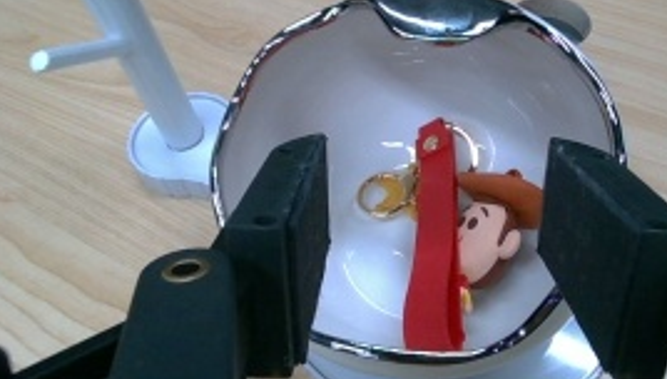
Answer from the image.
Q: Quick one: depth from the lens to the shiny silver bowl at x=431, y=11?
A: 16.2 centimetres
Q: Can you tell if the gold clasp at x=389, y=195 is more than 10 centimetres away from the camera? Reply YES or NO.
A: YES
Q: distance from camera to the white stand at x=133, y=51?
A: 22.8 centimetres
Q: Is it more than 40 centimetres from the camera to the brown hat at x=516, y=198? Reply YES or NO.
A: NO
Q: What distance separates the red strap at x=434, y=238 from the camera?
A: 19.9 centimetres
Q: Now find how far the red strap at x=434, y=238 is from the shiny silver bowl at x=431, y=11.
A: 8.2 centimetres
